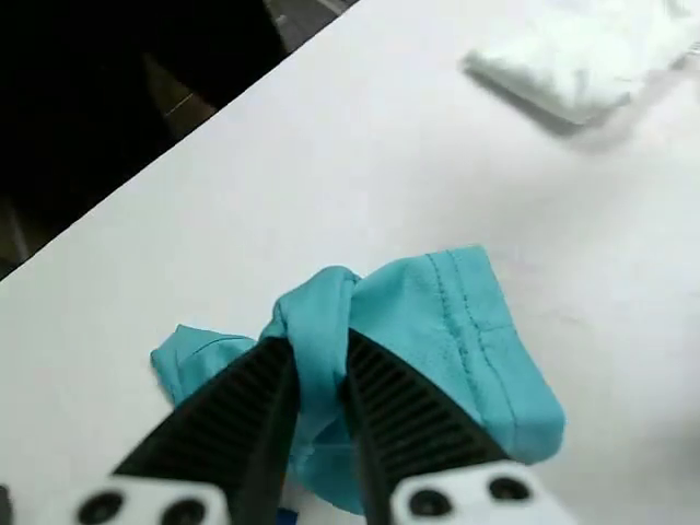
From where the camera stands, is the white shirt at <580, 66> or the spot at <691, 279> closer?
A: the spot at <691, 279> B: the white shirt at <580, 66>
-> A: the spot at <691, 279>
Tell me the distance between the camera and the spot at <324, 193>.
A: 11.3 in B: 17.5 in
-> B: 17.5 in
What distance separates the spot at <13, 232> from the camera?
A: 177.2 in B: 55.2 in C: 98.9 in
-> B: 55.2 in
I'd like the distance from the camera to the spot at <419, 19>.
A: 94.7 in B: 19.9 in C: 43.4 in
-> B: 19.9 in
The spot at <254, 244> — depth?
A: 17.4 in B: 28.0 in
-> A: 17.4 in
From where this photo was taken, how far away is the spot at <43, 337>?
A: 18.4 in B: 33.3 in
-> A: 18.4 in
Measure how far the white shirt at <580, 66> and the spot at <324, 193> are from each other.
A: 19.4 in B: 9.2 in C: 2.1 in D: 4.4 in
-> B: 9.2 in
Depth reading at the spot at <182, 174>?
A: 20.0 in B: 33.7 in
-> A: 20.0 in
